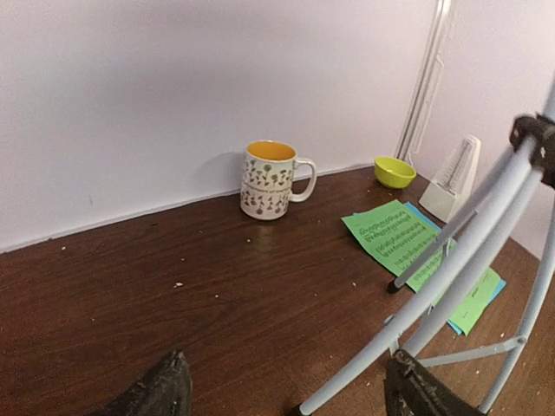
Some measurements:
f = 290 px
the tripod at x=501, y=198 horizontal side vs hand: Right.
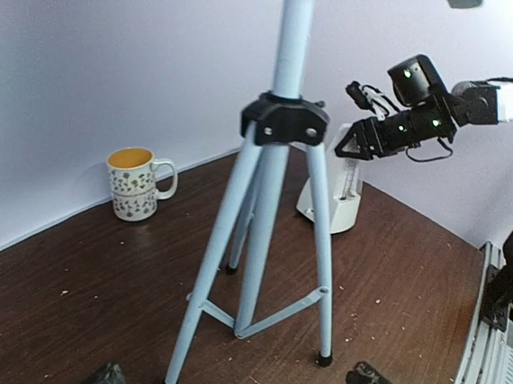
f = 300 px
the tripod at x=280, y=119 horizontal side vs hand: Right.
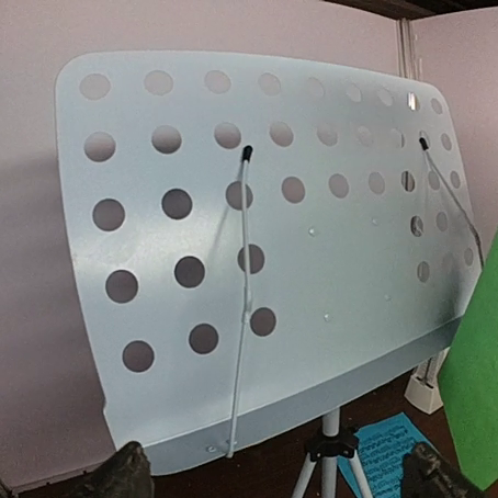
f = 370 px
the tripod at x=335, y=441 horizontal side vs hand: Right.
